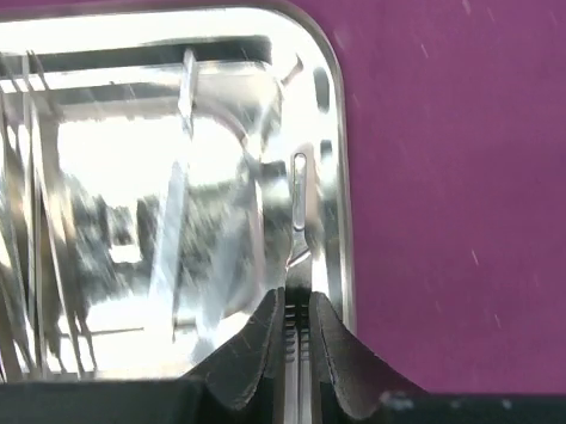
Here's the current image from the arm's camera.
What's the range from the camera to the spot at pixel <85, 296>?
20.1 cm.
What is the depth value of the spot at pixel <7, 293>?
20.0 cm.
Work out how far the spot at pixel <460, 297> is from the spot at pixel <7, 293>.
19.5 cm.
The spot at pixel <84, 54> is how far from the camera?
19.5 cm.
